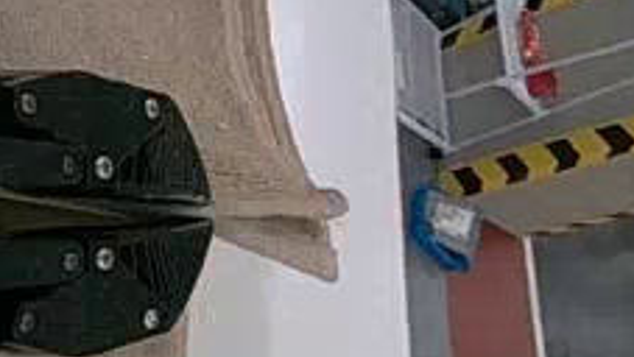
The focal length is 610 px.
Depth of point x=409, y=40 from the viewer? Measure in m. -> 2.27 meters.
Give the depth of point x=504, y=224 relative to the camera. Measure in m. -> 2.65 meters.
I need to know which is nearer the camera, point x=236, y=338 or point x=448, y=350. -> Point x=236, y=338.
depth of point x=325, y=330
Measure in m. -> 0.37 meters.
